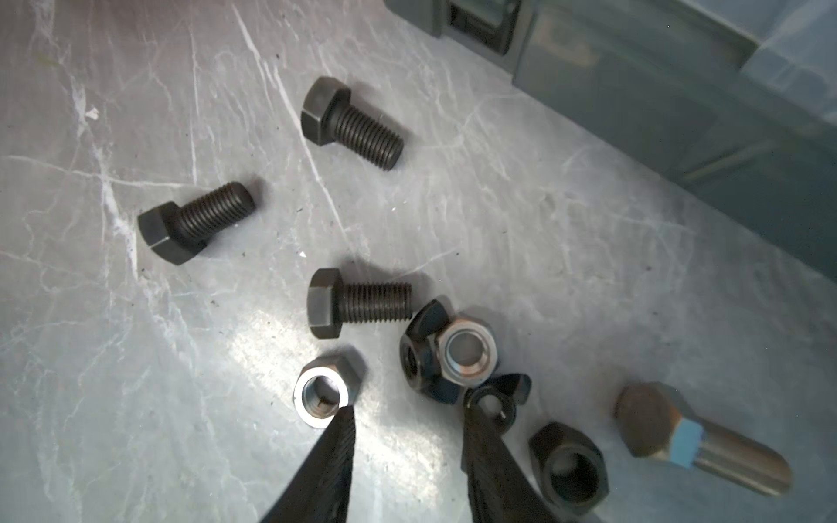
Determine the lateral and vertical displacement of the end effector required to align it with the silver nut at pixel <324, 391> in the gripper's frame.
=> Left by 3.6 cm, down by 2.3 cm
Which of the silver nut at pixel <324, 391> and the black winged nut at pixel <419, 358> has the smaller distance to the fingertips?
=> The black winged nut
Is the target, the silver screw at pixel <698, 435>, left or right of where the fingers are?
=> Right
